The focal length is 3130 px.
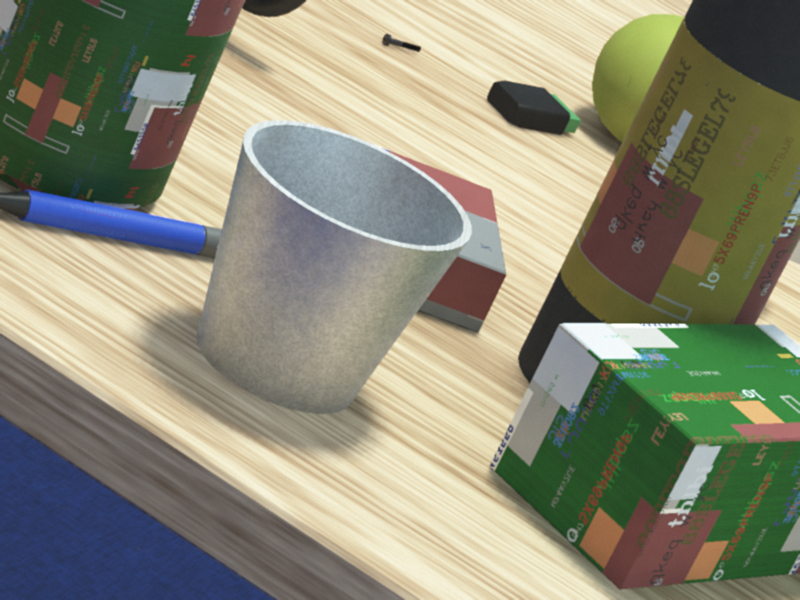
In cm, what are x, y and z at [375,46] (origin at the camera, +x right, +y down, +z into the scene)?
(-1.1, -11.9, 146.6)

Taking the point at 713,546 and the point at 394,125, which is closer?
the point at 713,546

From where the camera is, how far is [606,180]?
118.0cm

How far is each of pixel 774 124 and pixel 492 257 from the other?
13.8 cm

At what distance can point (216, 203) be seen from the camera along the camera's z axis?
1.224 metres

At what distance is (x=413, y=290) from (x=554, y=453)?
7.8 centimetres

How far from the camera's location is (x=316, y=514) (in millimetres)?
1030

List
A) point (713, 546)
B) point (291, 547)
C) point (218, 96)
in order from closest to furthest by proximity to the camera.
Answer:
point (291, 547) → point (713, 546) → point (218, 96)

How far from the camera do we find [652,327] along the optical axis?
3.688 ft

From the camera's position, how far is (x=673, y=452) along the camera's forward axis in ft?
3.465

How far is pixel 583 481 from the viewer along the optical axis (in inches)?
42.69

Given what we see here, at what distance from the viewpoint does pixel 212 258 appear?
1176 millimetres

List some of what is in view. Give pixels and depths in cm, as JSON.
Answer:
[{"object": "box", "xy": [664, 449], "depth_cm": 105.9}, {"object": "cup", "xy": [317, 273], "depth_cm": 105.9}]

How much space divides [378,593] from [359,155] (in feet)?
0.609

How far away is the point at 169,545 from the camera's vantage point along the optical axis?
97.49 inches

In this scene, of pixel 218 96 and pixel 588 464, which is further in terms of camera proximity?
pixel 218 96

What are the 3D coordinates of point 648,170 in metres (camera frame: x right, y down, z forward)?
(0.092, -0.048, 1.154)

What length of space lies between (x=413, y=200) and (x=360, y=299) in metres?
0.069
